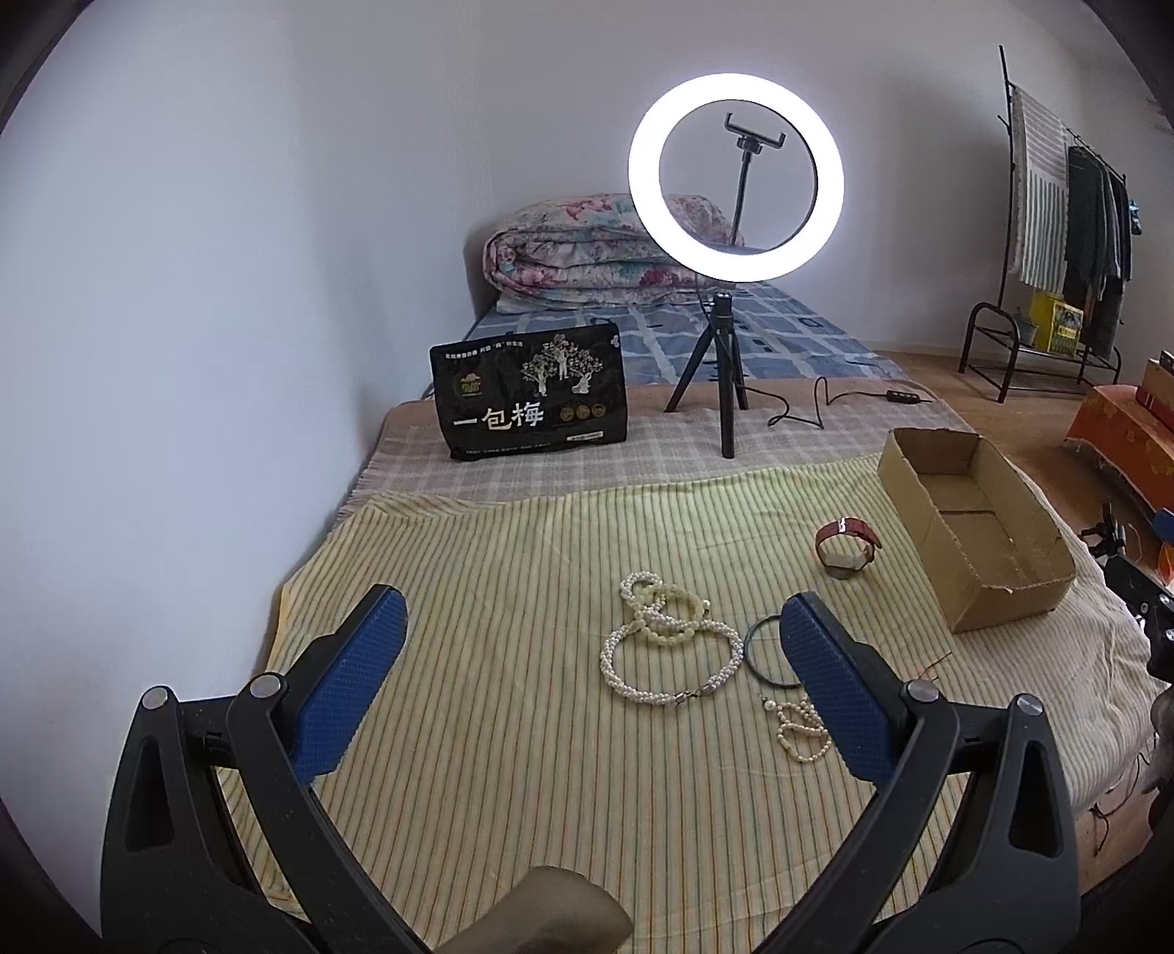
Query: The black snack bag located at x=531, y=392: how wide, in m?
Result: 0.145 m
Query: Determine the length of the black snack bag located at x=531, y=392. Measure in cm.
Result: 23.6 cm
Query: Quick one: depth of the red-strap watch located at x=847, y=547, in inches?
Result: 15.5 in
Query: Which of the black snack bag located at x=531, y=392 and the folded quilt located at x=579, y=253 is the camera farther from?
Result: the folded quilt
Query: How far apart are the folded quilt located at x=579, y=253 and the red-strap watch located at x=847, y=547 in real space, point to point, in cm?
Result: 104.2 cm
